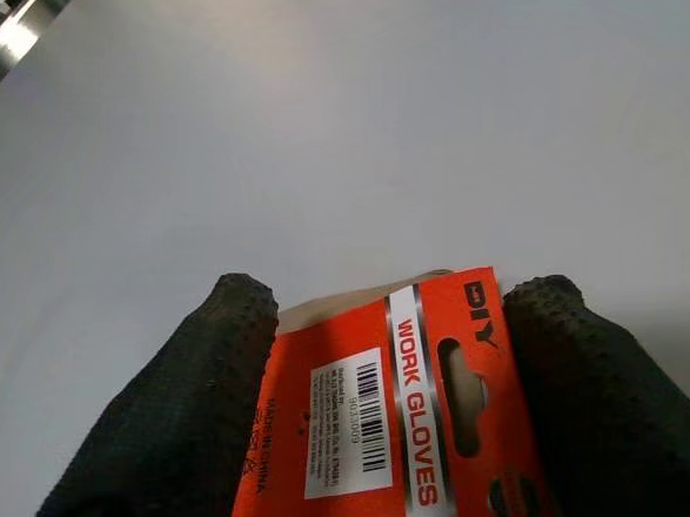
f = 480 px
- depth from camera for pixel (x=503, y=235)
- 0.116 m
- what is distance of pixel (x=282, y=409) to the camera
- 0.110 m
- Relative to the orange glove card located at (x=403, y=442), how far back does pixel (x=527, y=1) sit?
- 0.074 m
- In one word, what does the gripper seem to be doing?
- Grasping
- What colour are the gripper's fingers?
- The gripper's fingers are very dark, close to black.
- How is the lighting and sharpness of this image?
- Dim lighting, slightly soft focus
